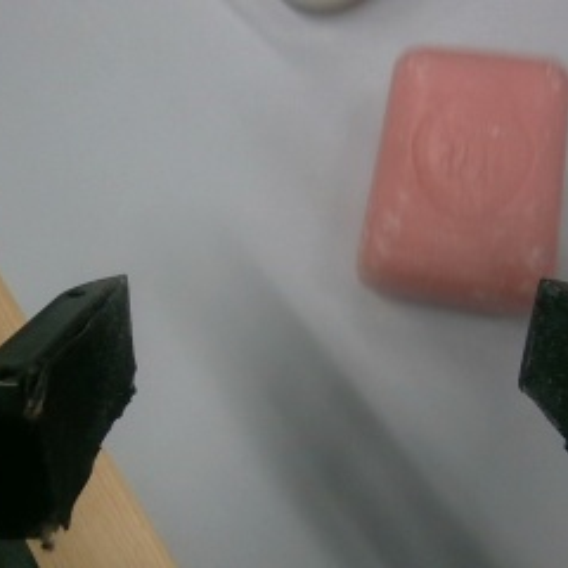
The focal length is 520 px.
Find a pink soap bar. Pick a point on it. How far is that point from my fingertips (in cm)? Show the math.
Where the fingertips would meet: at (316, 313), depth ≈ 11.2 cm
Pink soap bar: at (460, 242), depth ≈ 14.0 cm
Forward = object depth − fingertip depth = 14.0 − 11.2 = 2.8 cm
Right of the fingertips ≈ 4.1 cm
Down from the fingertips ≈ -1.8 cm
Distance = √(forward² + right² + down²) = √(2.8² + 4.1² + (-1.8)²) = 5.3 cm
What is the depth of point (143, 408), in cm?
16.9
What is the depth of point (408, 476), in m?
0.152
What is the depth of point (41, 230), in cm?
19.3
